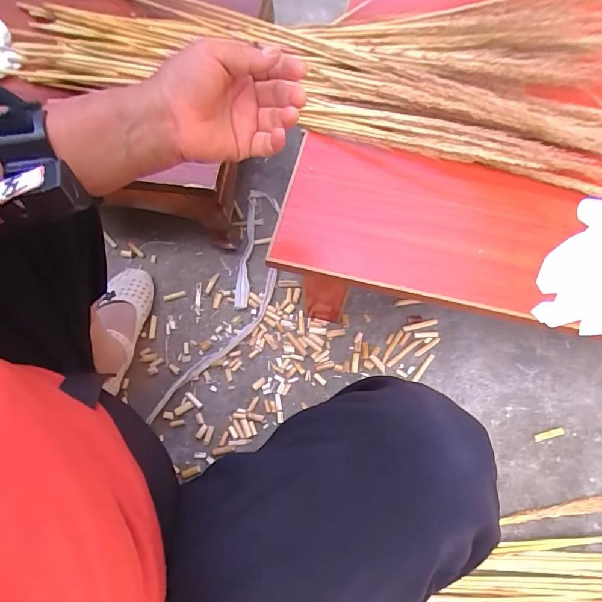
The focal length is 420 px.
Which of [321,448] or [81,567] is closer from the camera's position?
[81,567]

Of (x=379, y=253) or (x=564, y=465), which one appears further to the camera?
(x=564, y=465)

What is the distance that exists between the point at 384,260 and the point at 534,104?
0.26 meters

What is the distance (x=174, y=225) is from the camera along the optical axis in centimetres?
77.8

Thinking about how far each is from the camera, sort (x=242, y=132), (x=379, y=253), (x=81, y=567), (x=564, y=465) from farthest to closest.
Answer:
(x=564, y=465) → (x=379, y=253) → (x=242, y=132) → (x=81, y=567)

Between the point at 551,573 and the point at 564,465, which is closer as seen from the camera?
the point at 551,573

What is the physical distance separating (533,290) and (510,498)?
35.3cm

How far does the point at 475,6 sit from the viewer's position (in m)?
0.57

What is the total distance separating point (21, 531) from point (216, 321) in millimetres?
554

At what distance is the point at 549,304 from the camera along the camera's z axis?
17.89 inches

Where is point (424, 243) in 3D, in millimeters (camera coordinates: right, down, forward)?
(151, -69, 505)

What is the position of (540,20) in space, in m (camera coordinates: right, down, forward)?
(0.301, -0.350, 0.526)

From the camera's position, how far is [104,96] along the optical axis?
33.2cm

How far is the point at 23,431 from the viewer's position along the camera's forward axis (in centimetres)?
24.2

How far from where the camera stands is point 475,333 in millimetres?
701

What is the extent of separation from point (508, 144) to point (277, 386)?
479 millimetres

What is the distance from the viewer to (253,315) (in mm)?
733

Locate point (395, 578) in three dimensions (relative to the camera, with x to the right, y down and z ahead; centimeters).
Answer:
(5.7, 16.9, 24.1)

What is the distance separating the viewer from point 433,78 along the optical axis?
1.744ft

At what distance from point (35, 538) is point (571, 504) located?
69.6 cm

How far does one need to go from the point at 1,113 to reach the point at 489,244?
471 millimetres

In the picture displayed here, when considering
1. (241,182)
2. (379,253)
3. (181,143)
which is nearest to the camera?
(181,143)

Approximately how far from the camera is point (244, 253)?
0.78 m
